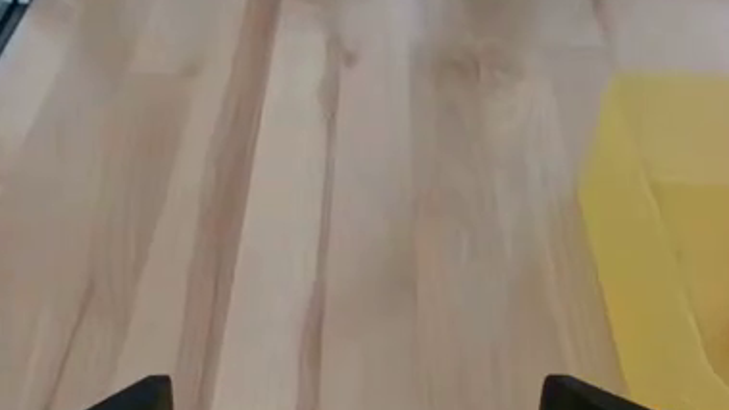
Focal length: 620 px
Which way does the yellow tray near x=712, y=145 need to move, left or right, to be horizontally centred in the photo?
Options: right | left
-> left
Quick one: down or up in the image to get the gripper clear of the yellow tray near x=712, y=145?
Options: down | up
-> down
